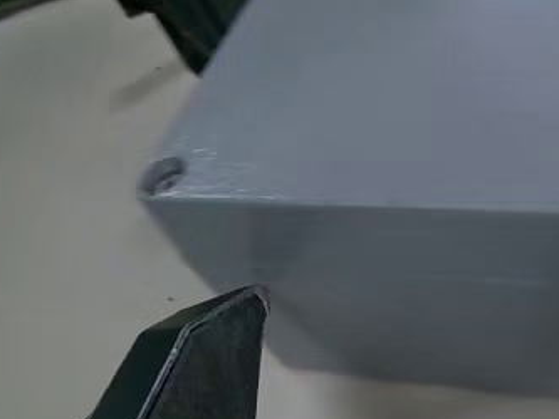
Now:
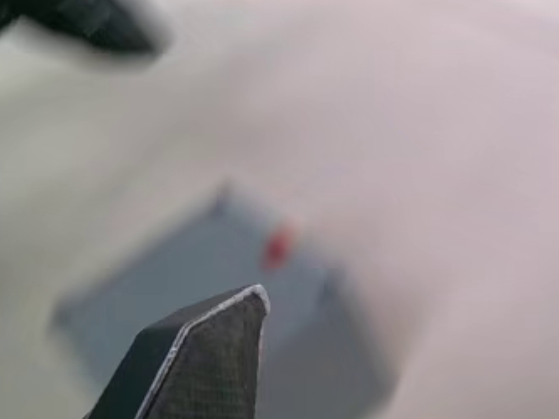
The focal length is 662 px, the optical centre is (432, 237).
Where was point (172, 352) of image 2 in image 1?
on the gripper
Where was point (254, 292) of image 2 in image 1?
on the gripper
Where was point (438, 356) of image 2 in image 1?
out of view
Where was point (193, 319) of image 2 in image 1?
on the gripper
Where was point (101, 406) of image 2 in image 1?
on the gripper
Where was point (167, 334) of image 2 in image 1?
on the gripper
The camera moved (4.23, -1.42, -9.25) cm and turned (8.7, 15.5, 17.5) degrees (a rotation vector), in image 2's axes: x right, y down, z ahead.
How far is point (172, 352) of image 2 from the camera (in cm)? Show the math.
In image 1: it moves with the camera, so can't triangulate
Estimated depth: about 7.4 cm
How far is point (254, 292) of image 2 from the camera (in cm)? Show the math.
In image 1: it moves with the camera, so can't triangulate
Estimated depth: about 10.2 cm
